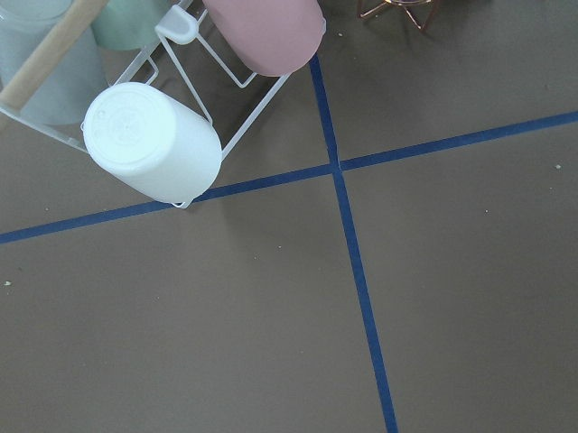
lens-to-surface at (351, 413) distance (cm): 38
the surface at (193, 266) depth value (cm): 40
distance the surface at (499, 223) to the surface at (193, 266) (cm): 29
